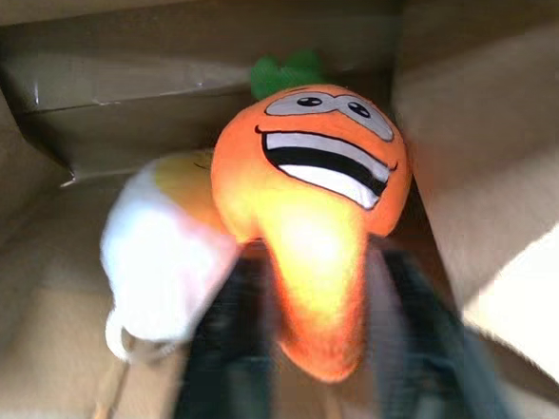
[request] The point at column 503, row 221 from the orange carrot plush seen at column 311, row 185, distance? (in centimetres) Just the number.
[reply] 4.2
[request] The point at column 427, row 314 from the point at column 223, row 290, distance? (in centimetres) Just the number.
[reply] 4.0
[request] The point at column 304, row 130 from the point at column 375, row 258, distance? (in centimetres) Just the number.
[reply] 4.1
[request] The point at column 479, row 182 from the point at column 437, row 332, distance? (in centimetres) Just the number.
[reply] 4.0
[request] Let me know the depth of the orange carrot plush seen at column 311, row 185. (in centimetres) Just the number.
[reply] 9.2
